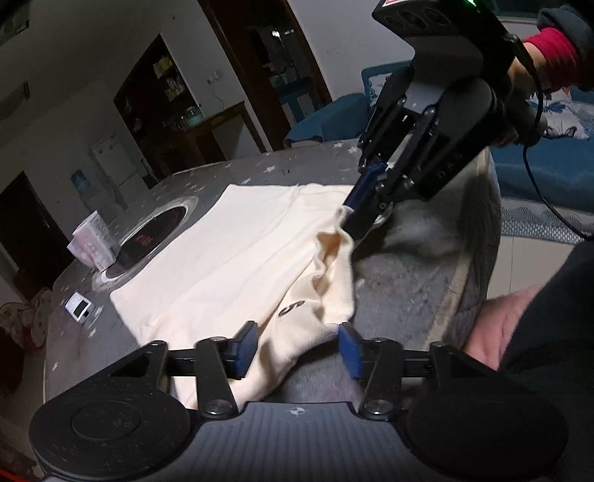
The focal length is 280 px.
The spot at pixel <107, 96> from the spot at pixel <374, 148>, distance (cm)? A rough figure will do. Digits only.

555

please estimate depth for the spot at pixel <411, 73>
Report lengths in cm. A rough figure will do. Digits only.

17

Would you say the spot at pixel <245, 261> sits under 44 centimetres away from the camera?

Yep.

